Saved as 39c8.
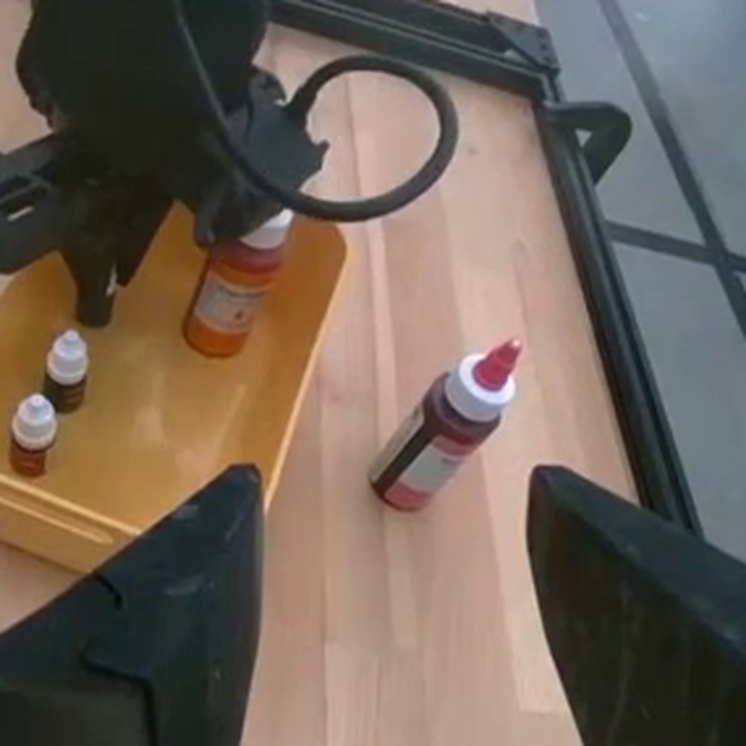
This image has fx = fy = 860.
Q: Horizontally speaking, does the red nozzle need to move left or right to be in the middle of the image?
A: Left
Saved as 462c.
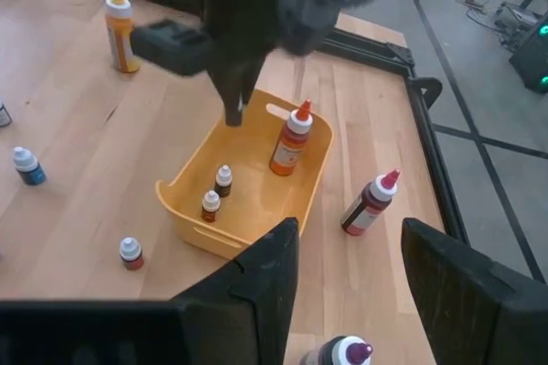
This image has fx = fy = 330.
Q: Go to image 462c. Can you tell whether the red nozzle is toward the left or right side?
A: Right
